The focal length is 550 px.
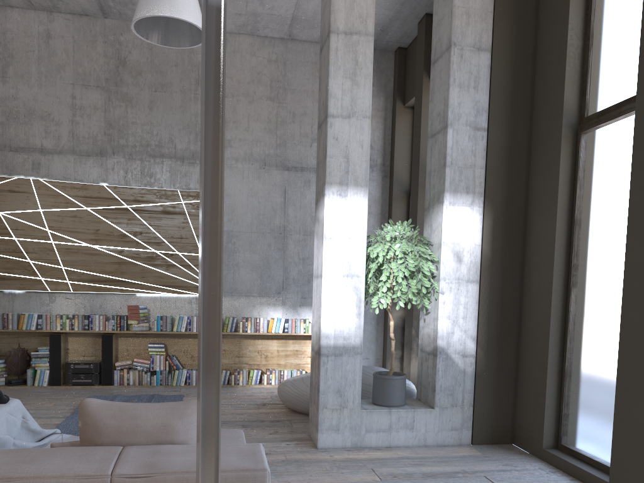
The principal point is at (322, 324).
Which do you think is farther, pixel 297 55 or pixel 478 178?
pixel 297 55

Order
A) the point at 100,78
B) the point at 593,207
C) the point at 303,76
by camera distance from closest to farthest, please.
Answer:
the point at 593,207 → the point at 100,78 → the point at 303,76

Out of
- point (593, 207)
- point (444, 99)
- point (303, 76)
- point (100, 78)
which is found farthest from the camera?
point (303, 76)

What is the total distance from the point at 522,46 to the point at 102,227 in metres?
5.74

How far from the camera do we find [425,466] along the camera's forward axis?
15.6ft

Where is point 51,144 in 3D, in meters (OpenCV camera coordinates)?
(-3.74, -2.49, 7.64)

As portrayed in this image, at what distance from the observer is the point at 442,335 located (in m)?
5.31

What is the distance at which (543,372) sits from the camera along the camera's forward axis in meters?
5.05

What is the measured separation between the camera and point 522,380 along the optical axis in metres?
5.40

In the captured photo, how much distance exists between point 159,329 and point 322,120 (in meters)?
4.03

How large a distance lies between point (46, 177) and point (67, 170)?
294 millimetres

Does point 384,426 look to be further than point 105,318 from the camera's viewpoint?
No

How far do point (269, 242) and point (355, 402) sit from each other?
151 inches

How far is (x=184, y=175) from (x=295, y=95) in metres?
2.04

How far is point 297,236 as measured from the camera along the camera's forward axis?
27.5 ft

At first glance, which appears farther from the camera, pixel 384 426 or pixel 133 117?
pixel 133 117

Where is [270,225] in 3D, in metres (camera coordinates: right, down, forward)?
(-0.78, -1.49, 8.29)

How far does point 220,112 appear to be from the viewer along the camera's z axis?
1.54 metres

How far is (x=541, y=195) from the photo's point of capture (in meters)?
5.12

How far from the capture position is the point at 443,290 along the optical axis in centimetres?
528

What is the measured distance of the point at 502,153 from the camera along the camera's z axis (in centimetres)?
528

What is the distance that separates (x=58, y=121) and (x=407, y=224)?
5.36 metres

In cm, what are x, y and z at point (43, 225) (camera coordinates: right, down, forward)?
(-377, -134, 745)
